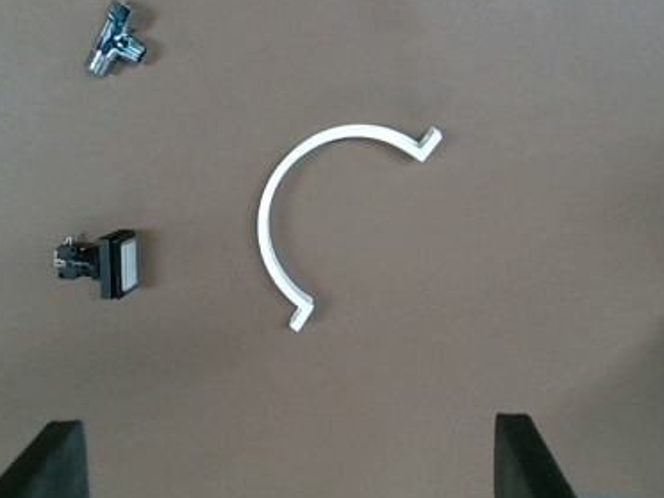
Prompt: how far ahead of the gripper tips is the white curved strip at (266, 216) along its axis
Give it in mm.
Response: 396

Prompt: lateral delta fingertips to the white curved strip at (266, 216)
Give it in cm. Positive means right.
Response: -4.8

